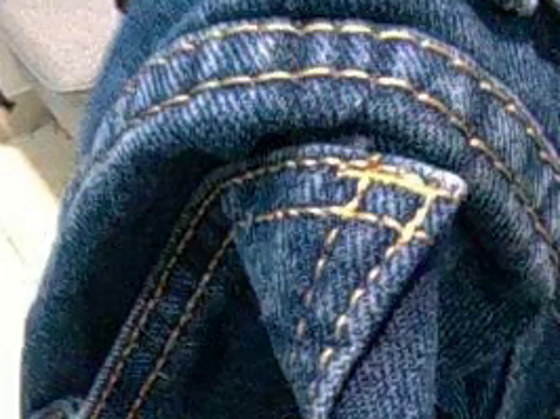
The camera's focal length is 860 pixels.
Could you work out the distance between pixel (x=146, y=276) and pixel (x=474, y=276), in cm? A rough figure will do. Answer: 4 cm
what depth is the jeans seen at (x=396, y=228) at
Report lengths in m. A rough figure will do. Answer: 0.08 m
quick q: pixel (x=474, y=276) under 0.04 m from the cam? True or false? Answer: False
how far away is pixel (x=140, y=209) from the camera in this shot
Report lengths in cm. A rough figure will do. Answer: 9 cm
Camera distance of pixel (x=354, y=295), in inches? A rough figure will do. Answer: 3 in
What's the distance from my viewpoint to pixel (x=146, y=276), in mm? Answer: 99 mm
